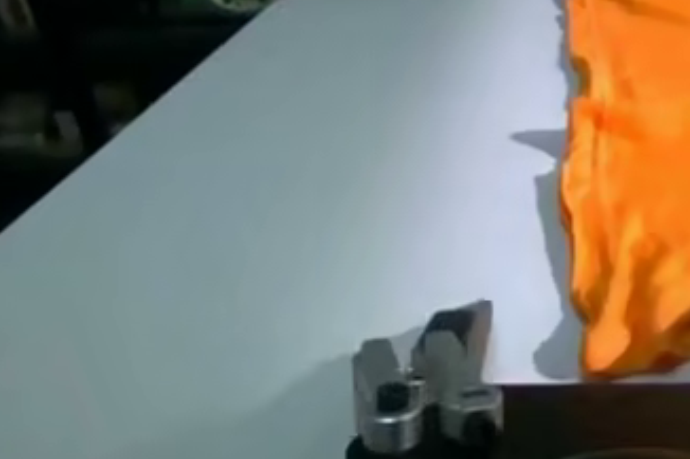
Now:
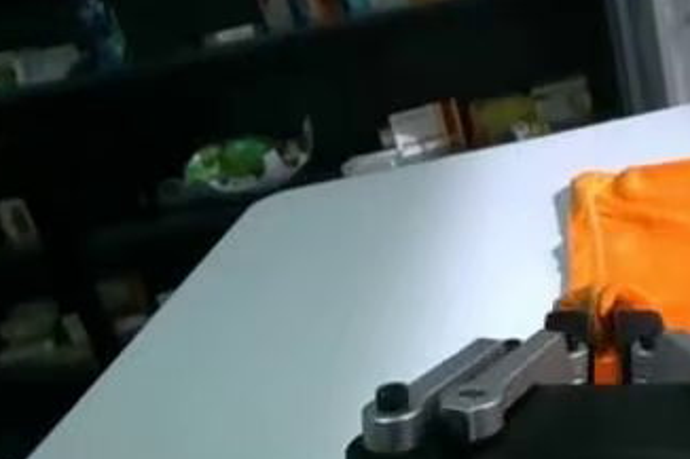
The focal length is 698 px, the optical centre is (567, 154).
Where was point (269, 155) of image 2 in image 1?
out of view
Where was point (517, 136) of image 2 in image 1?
hidden
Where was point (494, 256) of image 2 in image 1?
[517, 72]
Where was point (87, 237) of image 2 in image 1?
[85, 35]
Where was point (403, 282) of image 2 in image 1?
[426, 83]
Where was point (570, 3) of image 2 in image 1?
out of view
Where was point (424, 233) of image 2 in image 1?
[448, 45]
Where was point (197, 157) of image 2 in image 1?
out of view
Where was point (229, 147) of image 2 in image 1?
out of view
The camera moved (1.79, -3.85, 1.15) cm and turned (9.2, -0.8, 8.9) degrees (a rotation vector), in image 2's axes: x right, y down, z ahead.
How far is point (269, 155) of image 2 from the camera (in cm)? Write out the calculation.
Same point in image 1: out of view, so can't triangulate
Estimated depth ≈ 165.3 cm
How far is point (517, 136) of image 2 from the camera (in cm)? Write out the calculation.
Same point in image 1: hidden, so can't triangulate
Estimated depth ≈ 169.9 cm
